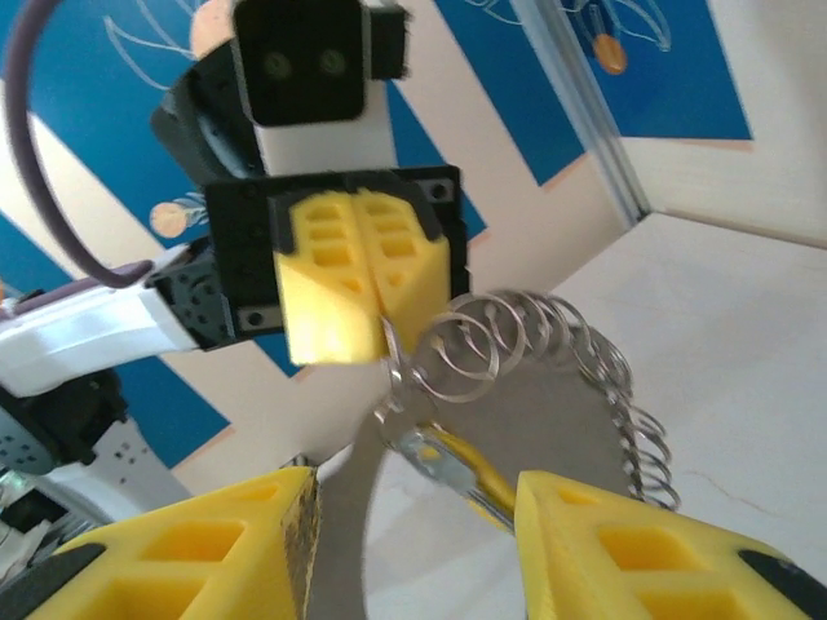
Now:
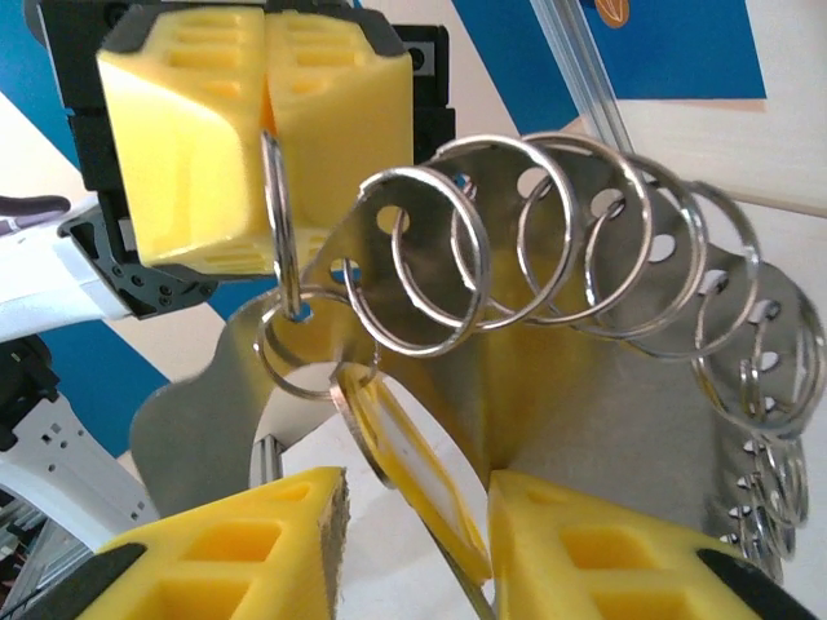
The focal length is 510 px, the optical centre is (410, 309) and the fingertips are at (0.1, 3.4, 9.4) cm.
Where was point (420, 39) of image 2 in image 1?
[442, 176]
